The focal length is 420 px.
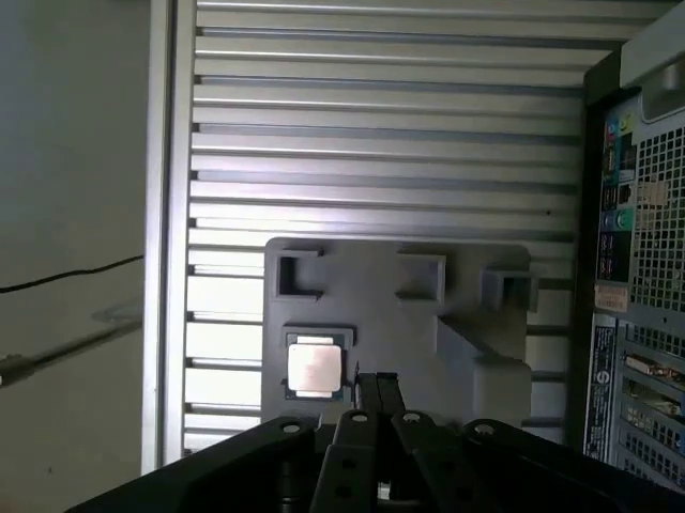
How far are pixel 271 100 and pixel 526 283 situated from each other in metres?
0.25

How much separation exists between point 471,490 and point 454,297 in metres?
0.27

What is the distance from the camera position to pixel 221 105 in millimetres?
352

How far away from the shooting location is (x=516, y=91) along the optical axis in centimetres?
34.5

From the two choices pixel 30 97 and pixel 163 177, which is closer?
pixel 163 177

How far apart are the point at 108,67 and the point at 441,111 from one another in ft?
3.96

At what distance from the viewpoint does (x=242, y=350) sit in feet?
1.18

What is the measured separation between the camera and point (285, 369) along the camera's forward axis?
35.1 centimetres

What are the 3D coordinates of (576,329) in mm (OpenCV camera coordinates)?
(189, 55, 342)

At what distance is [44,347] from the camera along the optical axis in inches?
47.95

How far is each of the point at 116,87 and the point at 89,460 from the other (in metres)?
1.08

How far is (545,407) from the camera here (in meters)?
0.36

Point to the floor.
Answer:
[64, 278]

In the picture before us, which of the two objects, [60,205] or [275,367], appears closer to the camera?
[275,367]

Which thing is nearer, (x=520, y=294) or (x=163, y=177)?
(x=520, y=294)

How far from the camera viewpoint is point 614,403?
330mm

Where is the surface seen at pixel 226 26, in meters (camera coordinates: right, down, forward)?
(-0.097, -0.196, 0.349)

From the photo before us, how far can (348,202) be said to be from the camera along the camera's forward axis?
35.3 cm
